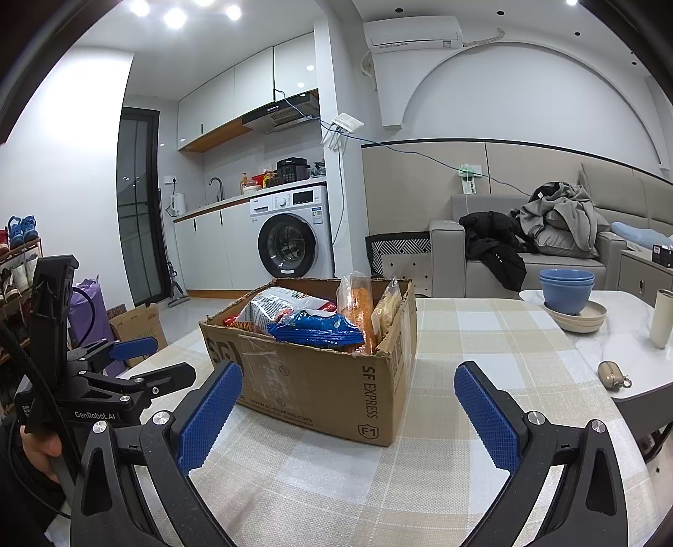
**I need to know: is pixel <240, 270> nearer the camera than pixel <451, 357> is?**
nope

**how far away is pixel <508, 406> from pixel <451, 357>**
About 297 millimeters, straight-line.

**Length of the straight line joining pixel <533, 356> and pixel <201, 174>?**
Best guess: 4055 millimeters.

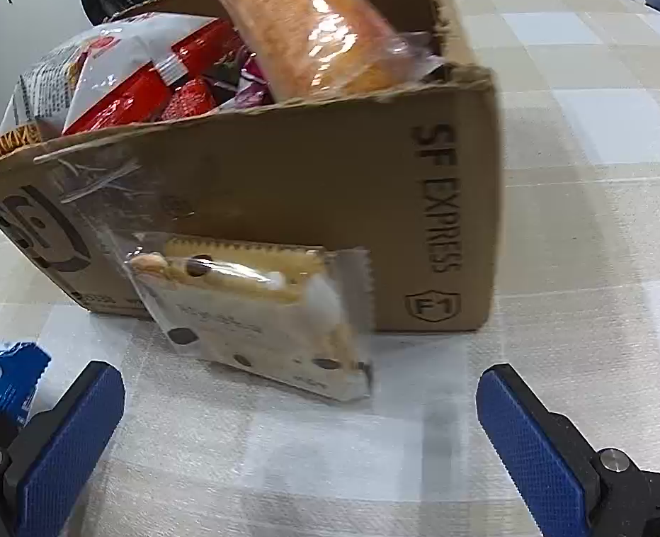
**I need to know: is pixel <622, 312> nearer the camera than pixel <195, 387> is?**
yep

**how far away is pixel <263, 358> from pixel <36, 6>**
About 2588 millimeters, straight-line.

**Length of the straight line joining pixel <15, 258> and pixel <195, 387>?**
Best guess: 231 millimeters.

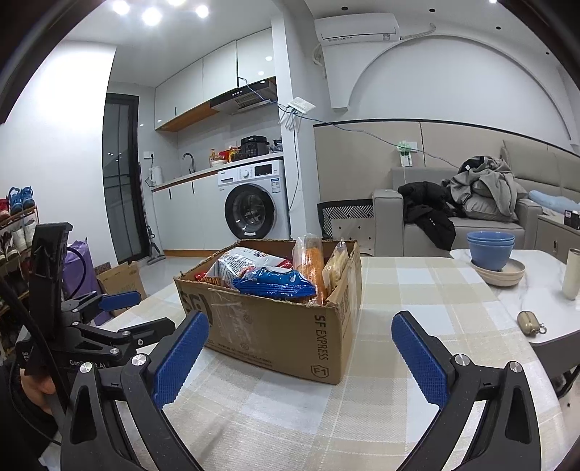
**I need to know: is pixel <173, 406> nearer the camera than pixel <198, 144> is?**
yep

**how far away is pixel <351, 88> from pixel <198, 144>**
About 2385 millimeters, straight-line.

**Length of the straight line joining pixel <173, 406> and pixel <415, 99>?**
Best guess: 3279 millimeters.

